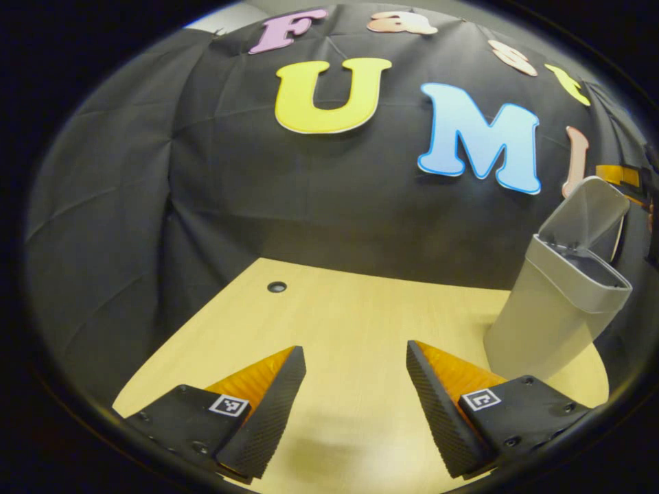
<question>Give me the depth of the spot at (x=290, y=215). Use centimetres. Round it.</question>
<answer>I'd estimate 65 centimetres.</answer>
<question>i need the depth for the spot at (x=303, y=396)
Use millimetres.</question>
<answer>Somewhere near 312 millimetres.</answer>
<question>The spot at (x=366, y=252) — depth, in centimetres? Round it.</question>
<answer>It's roughly 64 centimetres from the lens.</answer>
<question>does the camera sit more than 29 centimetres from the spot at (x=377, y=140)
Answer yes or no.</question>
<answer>Yes.</answer>
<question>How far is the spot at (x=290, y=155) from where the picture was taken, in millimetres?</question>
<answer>About 569 millimetres.</answer>
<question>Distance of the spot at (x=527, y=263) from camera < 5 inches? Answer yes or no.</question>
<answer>No.</answer>
